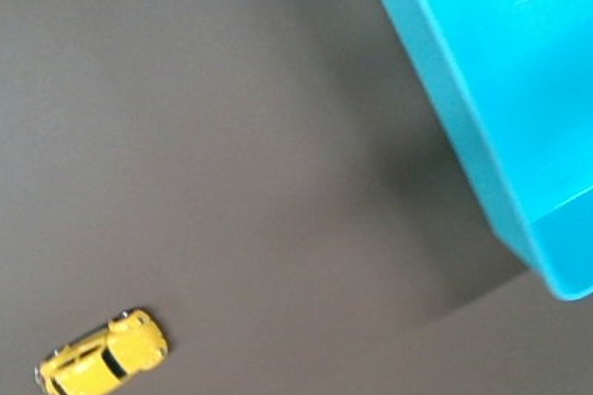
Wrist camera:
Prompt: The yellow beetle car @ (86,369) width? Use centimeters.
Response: 4.7 cm, roughly.

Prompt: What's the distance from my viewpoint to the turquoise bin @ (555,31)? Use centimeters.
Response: Its depth is about 40.9 cm.

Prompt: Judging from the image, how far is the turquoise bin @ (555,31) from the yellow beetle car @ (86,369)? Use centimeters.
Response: Approximately 42.2 cm.

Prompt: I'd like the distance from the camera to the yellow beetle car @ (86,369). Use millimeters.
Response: Its depth is about 462 mm.

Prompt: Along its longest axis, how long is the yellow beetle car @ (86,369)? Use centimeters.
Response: Probably 11.1 cm.

